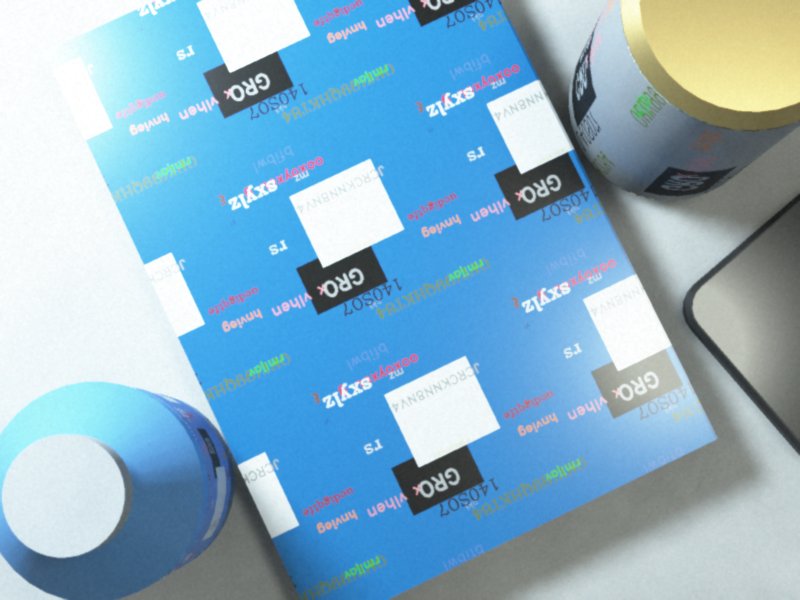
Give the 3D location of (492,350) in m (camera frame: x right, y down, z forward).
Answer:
(0.029, 0.016, 0.491)

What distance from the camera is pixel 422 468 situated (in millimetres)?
487

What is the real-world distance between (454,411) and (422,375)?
15mm

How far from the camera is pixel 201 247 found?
493 mm

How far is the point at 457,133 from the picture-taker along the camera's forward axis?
49.7cm

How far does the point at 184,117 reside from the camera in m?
0.50

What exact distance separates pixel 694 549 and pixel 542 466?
62 mm

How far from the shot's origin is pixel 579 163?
0.50 m

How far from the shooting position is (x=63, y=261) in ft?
1.68

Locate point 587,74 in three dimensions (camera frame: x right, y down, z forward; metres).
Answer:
(0.057, -0.068, 0.467)

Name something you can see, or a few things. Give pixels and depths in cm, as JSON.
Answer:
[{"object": "bottle", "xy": [109, 489], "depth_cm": 37.7}]

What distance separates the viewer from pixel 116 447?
15.57 inches

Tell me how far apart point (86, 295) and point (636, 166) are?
0.606 feet

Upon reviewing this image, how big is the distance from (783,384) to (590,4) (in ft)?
0.47

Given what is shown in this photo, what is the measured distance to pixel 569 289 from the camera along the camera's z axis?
49.3cm
